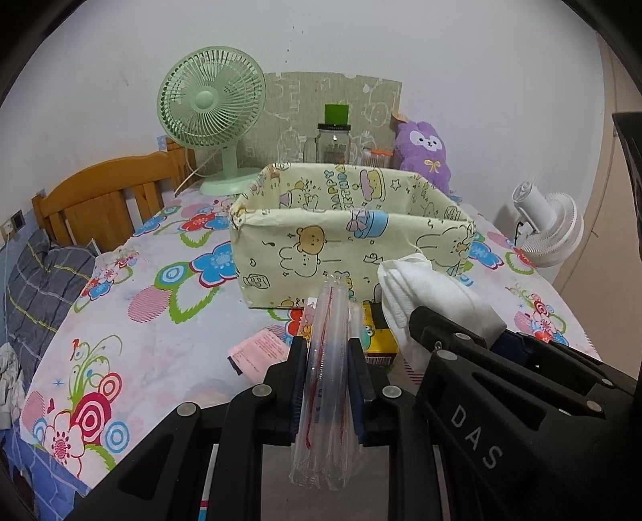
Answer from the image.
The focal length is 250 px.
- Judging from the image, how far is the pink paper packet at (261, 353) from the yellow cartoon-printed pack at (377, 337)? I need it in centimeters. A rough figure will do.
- 9 centimeters
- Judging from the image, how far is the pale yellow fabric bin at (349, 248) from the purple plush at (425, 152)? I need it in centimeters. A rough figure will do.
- 47 centimeters
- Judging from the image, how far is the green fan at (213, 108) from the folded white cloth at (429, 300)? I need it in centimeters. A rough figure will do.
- 44 centimeters
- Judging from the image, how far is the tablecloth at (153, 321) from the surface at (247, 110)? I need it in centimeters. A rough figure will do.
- 38 centimeters
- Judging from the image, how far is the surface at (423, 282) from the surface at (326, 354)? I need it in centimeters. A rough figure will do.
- 6 centimeters
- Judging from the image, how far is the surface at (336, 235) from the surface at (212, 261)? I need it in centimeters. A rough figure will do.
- 18 centimeters
